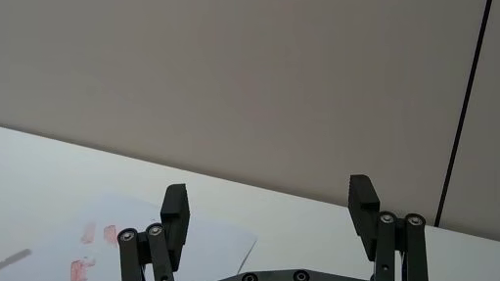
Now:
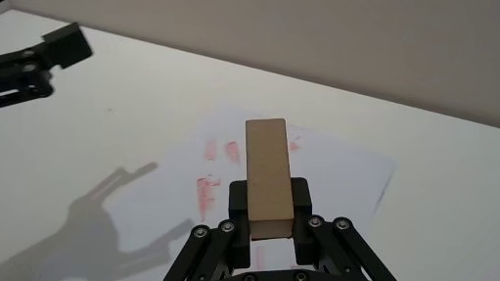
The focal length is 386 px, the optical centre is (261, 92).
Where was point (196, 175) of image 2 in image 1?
[70, 258]
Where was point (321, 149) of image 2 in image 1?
[193, 227]
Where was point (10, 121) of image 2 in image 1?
out of view
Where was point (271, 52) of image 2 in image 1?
[155, 144]
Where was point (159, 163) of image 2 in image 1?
[33, 249]
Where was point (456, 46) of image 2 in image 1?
[303, 137]
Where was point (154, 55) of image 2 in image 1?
[39, 147]
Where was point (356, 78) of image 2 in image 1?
[229, 166]
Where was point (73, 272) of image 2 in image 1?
out of view
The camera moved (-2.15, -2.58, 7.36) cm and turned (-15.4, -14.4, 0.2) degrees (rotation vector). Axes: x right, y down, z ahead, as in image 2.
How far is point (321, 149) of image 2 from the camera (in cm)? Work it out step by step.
Match in image 1: (193, 227)
Lens distortion: small
With the camera's turn undone = (193, 227) rotated by (15.4, 14.4, -0.2) degrees = (293, 117)
Shift in y = 117 − 149 = -32 px
Pixels from centre = 117 − 92 = 25 px
Depth = (focal length × move down − pixels from centre × move ahead) ÷ shift = (386 × (-2.58) − 25 × 7.36) ÷ (-32) = (-995.88 − 184) ÷ (-32) = -1179.88 ÷ (-32) = 36.9 cm
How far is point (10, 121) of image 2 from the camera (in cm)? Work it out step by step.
Match in image 1: out of view, so can't triangulate
Depth ≈ 45.1 cm
